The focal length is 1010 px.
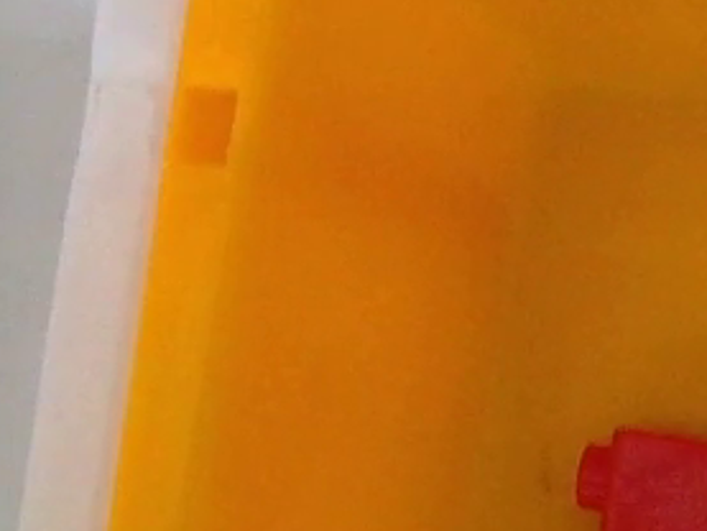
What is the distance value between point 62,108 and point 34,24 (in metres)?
0.016

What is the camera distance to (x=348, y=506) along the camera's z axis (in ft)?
0.400

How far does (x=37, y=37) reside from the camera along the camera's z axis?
20.0 centimetres

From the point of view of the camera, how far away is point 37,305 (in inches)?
7.80

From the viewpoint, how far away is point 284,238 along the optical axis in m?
0.103

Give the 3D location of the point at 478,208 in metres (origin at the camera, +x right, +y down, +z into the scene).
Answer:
(0.018, -0.008, 0.143)

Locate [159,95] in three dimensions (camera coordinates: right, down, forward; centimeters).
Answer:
(-1.8, -1.6, 9.8)

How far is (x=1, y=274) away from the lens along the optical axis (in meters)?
0.203

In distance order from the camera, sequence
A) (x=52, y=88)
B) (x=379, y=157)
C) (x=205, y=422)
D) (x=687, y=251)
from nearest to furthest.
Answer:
(x=205, y=422), (x=379, y=157), (x=687, y=251), (x=52, y=88)

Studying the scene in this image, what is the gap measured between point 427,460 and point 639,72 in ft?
0.203

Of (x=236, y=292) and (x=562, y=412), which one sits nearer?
(x=236, y=292)

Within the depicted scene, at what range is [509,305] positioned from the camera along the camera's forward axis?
15.4 cm

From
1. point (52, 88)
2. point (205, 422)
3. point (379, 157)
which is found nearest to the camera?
point (205, 422)

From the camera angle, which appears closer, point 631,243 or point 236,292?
point 236,292

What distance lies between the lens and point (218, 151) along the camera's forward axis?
94 mm

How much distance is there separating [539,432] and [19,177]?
115mm

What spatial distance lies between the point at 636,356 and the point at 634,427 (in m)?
0.011

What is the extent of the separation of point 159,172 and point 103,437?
0.026 metres

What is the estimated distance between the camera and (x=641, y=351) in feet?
0.474

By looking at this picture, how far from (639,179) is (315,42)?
0.063 m

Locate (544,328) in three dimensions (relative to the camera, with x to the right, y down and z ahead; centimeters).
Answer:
(2.9, 1.0, 15.1)

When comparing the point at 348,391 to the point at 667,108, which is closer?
the point at 348,391

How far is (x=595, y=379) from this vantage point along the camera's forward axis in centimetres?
14.8
